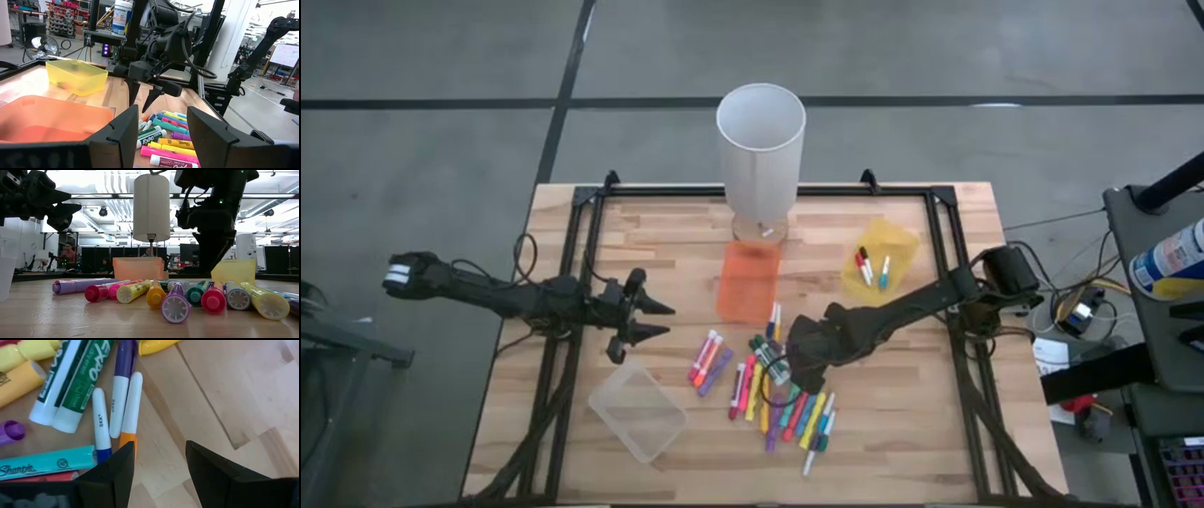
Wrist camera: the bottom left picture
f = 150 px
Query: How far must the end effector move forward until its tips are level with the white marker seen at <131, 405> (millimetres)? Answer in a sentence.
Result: Looking down the gripper's axis, the fingertips are behind the white marker seen at <131, 405> by 28 millimetres.
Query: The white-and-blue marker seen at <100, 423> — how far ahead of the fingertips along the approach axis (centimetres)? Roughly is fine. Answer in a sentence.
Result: The approach-axis offset between the TCP and the white-and-blue marker seen at <100, 423> is 2 centimetres.
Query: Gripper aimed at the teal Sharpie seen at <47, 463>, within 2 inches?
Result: no
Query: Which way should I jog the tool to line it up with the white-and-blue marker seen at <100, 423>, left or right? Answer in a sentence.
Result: To grasp the white-and-blue marker seen at <100, 423>, the jaws have to slide left.
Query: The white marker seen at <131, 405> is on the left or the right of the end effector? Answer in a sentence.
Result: Aligning the TCP with the white marker seen at <131, 405> requires a shift to the left.
